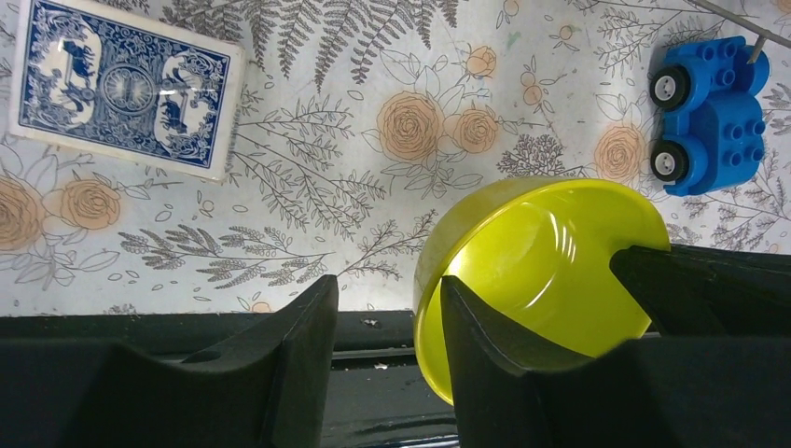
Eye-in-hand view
Input: Based on this photo, what's the distance between the blue toy car near (707, 84) and the yellow-green bowl near (525, 240) (inches)? A rough figure will do.
Output: 6 in
Input: Please, the length of the blue toy car near (707, 84) (inches)? A rough figure will do.
Output: 4 in
